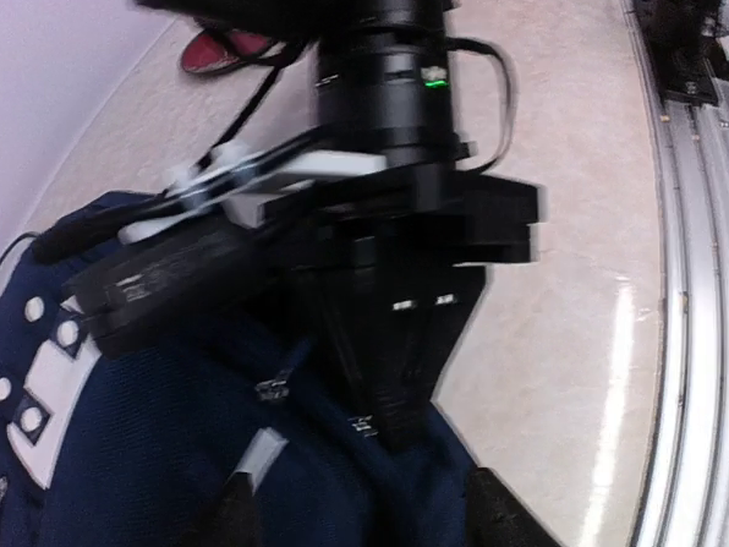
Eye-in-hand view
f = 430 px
Question: is the point at (x=360, y=81) behind the point at (x=520, y=439) depth-wise
Answer: No.

Question: So how far away from us is the point at (x=389, y=111) in this picture? Reply in plain English.
Answer: It's 14.0 cm away.

Question: Estimate the distance that separates the point at (x=360, y=81) and the point at (x=520, y=439). Reply in plain English.
Answer: That's roughly 20.8 cm.

